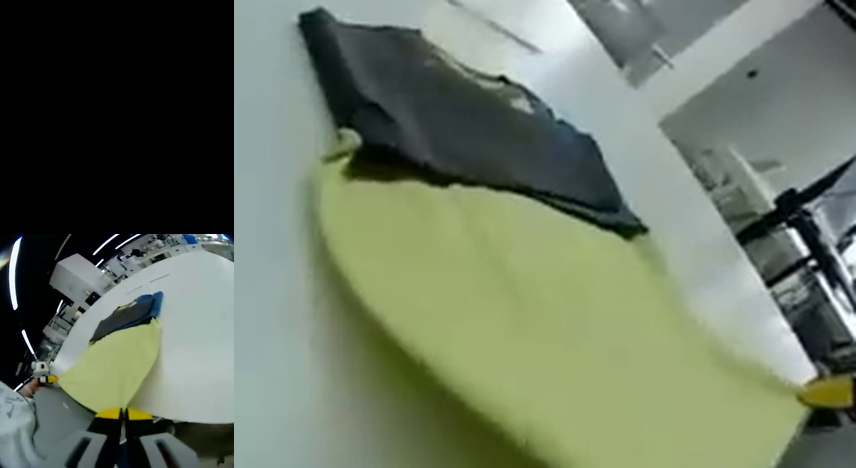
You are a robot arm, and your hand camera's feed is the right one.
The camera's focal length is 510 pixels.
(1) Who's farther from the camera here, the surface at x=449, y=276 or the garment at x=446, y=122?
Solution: It's the garment at x=446, y=122.
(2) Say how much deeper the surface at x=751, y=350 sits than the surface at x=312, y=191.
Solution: Close to 349 millimetres.
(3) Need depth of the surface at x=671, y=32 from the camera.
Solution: I'd say 4382 millimetres.
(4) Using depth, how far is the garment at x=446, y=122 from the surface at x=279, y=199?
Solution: It comes to 132 millimetres.
